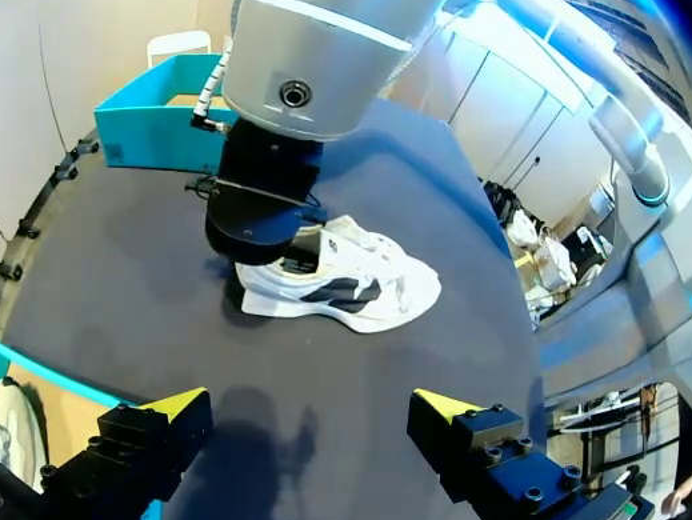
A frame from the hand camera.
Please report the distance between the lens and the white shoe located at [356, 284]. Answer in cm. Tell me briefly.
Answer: The distance between the lens and the white shoe located at [356, 284] is 32.2 cm.
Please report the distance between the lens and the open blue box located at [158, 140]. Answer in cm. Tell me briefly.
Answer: The distance between the lens and the open blue box located at [158, 140] is 38.3 cm.
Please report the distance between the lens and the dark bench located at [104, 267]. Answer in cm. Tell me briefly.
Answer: The distance between the lens and the dark bench located at [104, 267] is 30.0 cm.
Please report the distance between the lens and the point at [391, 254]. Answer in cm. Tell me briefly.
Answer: The distance between the lens and the point at [391, 254] is 35.3 cm.
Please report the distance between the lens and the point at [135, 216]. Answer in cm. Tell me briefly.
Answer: The distance between the lens and the point at [135, 216] is 36.2 cm.
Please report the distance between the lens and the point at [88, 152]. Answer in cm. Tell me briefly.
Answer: The distance between the lens and the point at [88, 152] is 40.9 cm.
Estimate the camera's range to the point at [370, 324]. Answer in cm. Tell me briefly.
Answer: The point at [370, 324] has a depth from the camera of 36.6 cm.
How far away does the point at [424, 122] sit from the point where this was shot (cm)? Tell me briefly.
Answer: Along the camera's viewing axis, the point at [424, 122] is 94.5 cm out.
